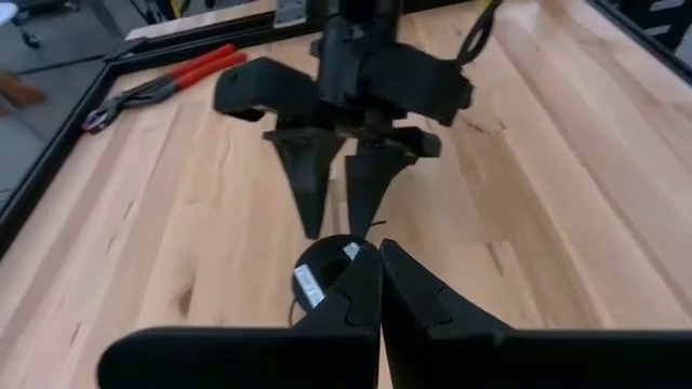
> Which one is closer up, point (428, 64) or point (664, 250)?
point (428, 64)
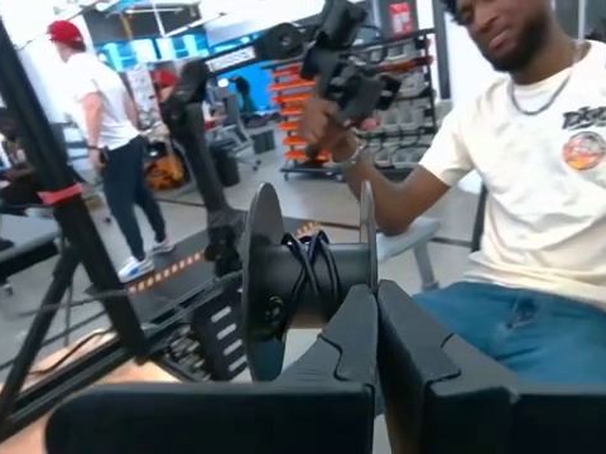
> Which one is closer up, point (392, 131) or point (296, 296)?
point (296, 296)
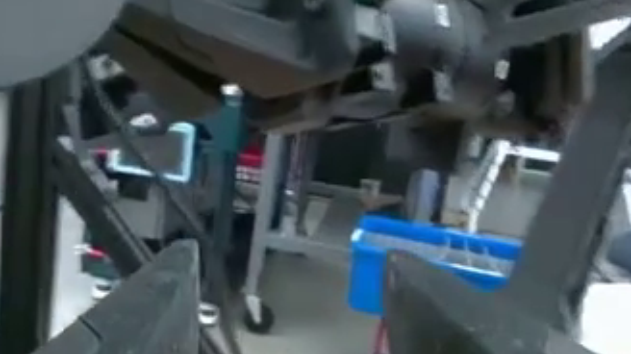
> Which one is closer up, point (539, 249) or point (345, 208)?
point (539, 249)
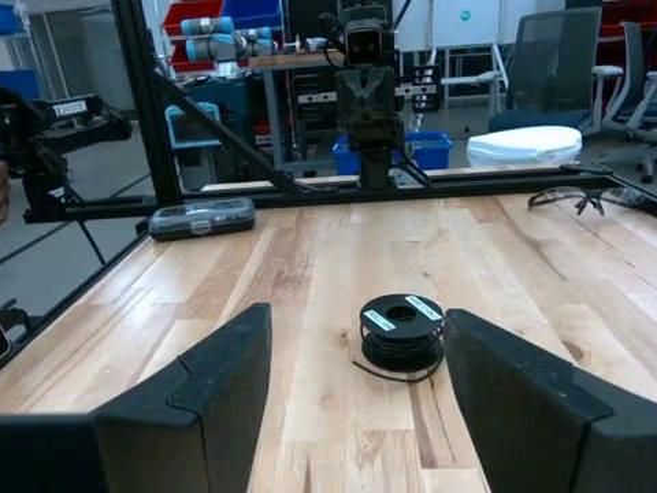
> Which one is closer up, point (141, 110) or point (47, 77)?
point (141, 110)
